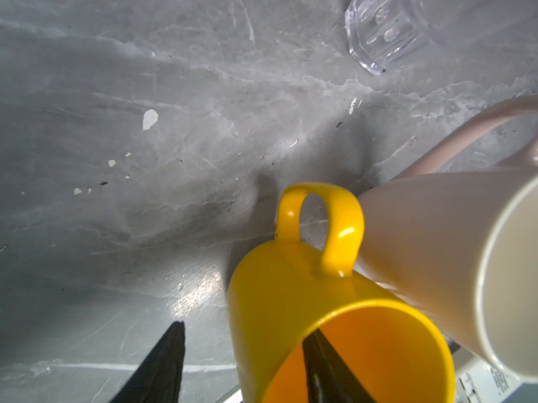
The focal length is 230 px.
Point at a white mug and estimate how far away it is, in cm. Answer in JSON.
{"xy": [473, 240], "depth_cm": 8.3}
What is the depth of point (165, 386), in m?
0.063
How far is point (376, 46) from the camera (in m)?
0.171
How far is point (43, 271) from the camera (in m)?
0.147
